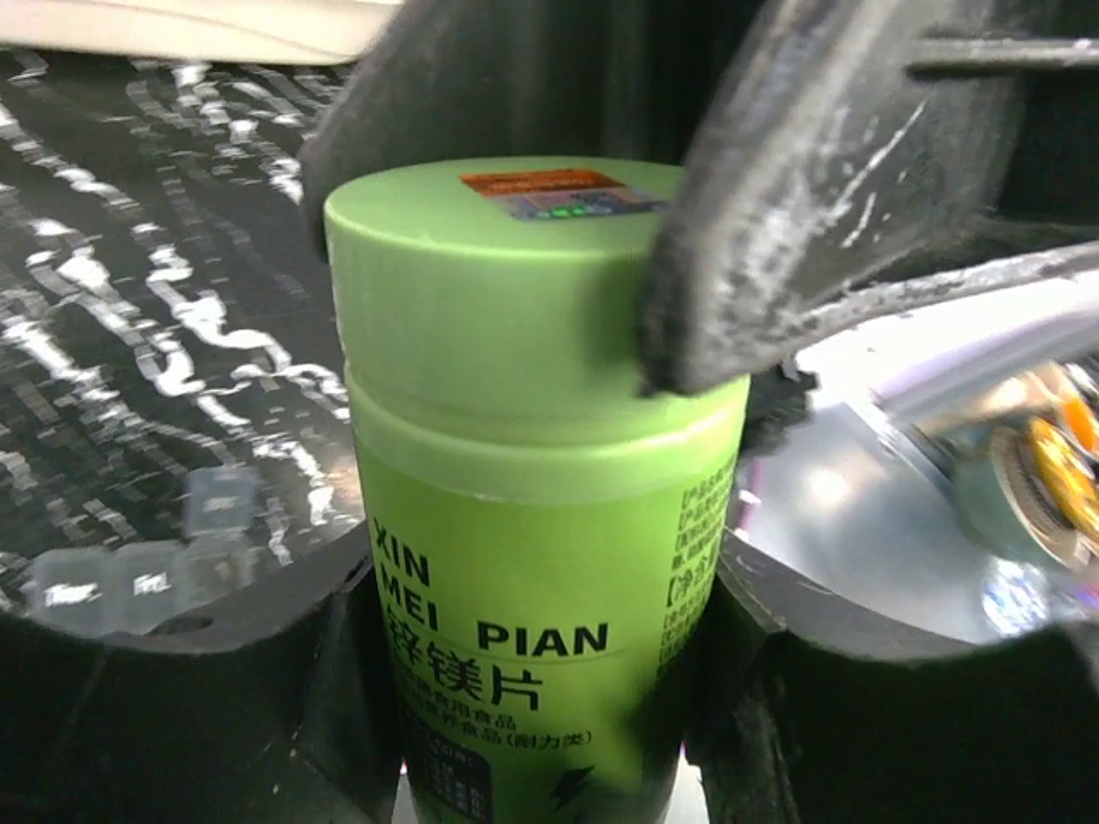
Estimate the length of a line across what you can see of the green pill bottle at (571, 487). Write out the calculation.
True size ≈ 4.8 cm
Endpoints: (369, 517), (731, 465)
Apparent size = √((731 - 369)² + (517 - 465)²) = 366 px
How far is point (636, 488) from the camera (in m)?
0.077
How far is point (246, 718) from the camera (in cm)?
6.1
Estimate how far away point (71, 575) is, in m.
0.280
